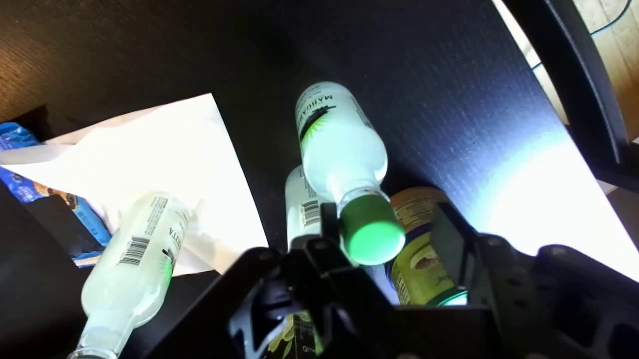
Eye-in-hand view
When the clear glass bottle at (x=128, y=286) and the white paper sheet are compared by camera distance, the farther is the white paper sheet.
